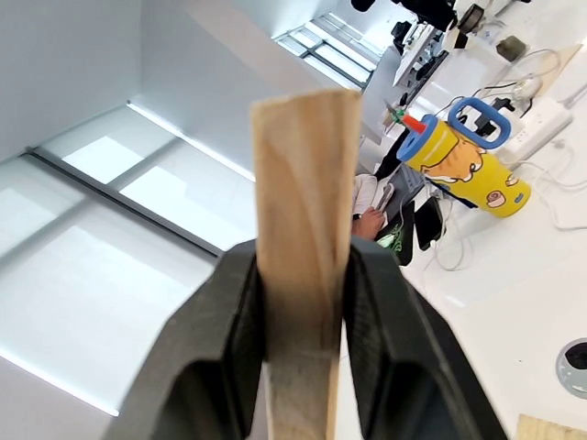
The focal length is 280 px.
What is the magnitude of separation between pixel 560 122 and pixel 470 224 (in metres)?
0.226

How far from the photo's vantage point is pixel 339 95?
0.063 m

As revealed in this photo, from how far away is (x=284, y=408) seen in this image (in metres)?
0.091

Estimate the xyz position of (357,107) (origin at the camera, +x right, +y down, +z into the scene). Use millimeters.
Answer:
(14, -29, 64)

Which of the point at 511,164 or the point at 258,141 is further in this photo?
the point at 511,164

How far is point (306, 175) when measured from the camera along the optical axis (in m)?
0.066

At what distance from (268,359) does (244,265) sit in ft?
0.104

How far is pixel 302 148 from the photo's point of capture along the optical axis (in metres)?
0.065

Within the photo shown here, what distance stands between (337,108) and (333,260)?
3.6 centimetres

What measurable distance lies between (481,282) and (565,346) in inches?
6.76

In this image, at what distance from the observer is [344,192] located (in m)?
0.067

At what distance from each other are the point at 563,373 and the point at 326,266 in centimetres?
38.3

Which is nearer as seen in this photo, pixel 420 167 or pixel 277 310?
pixel 277 310

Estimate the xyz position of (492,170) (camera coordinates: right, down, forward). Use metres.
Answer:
(0.313, -0.099, 0.448)

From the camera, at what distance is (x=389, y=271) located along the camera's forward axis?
70 mm

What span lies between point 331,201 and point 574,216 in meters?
0.491

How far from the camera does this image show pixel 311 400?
88mm

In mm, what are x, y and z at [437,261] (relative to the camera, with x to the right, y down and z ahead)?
(308, 63, 617)

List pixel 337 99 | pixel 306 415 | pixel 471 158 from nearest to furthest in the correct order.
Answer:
1. pixel 337 99
2. pixel 306 415
3. pixel 471 158

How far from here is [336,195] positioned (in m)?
0.067

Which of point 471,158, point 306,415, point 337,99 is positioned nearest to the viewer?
point 337,99

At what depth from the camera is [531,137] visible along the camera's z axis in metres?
0.505

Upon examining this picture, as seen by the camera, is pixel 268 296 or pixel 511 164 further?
pixel 511 164
